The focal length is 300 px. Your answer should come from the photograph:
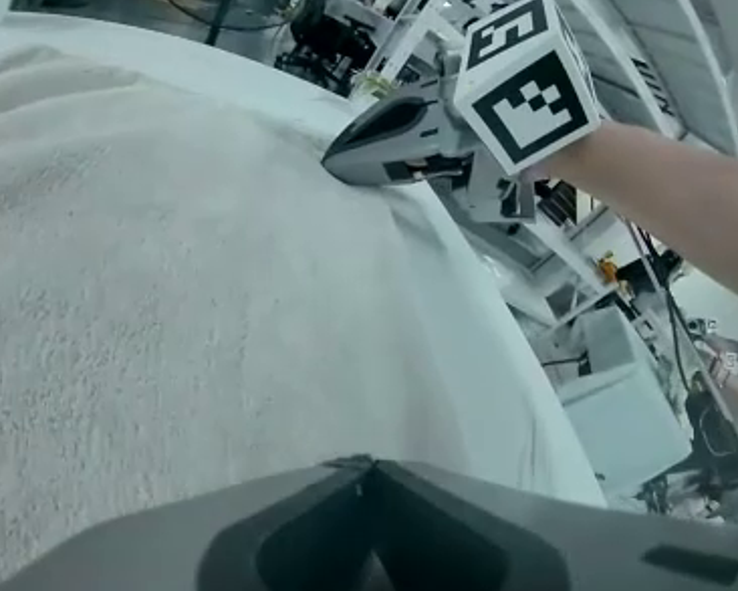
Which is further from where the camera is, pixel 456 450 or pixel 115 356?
pixel 456 450

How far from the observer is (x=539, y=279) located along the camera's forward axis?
2.385 metres

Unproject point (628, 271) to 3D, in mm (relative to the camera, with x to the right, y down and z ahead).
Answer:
(1747, -187, 1695)

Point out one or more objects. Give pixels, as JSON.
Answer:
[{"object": "towel", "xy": [29, 291]}]

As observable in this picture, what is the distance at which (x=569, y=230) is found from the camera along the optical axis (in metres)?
2.193

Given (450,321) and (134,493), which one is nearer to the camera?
(134,493)

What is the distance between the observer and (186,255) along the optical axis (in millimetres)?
123

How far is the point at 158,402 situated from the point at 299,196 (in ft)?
0.515

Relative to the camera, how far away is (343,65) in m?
2.423

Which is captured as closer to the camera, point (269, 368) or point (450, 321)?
point (269, 368)

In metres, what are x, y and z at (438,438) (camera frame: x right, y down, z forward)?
(0.034, 0.069, 0.136)

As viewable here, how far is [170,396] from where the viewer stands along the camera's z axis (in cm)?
8.6

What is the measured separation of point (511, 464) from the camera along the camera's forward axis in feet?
0.503

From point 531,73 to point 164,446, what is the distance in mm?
215

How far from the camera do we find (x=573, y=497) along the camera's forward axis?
16.6cm

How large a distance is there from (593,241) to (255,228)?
2.619m

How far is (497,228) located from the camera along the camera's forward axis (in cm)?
220.7

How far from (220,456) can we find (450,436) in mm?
108
